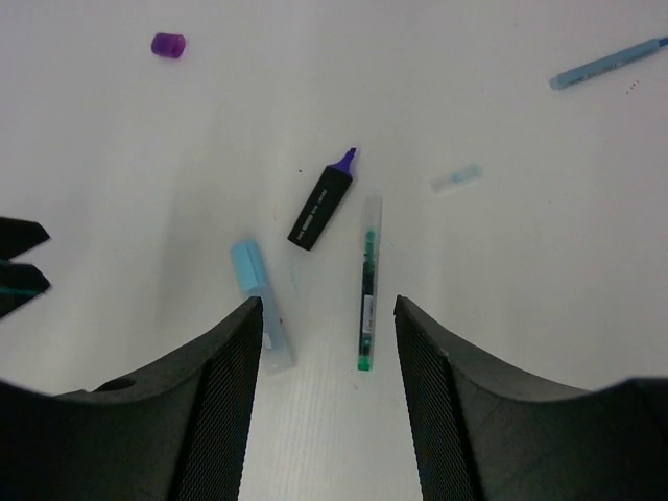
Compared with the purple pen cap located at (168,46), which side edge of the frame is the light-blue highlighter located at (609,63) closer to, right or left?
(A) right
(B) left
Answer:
(A) right
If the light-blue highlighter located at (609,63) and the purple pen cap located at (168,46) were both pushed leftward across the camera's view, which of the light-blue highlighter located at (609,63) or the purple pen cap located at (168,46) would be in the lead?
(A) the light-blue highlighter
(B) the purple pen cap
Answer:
(B) the purple pen cap
